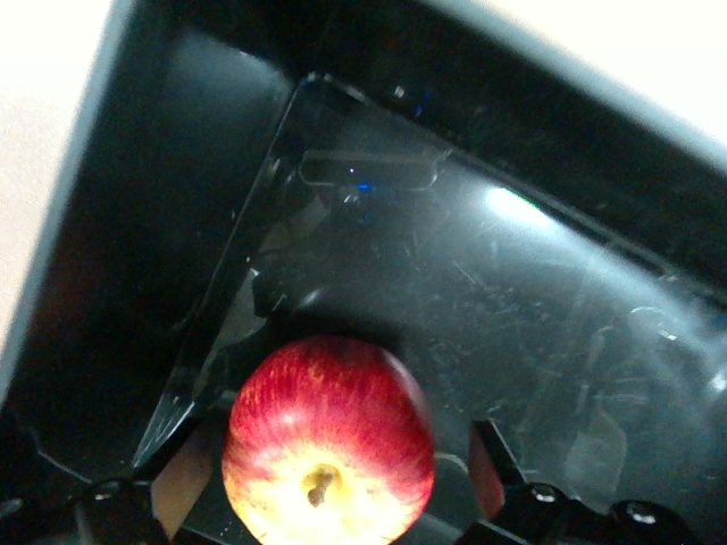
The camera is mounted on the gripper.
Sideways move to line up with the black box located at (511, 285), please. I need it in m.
right: 0.070 m
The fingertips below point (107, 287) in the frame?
yes
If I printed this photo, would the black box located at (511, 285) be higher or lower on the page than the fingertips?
higher
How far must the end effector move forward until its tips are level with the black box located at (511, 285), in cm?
2.4 cm
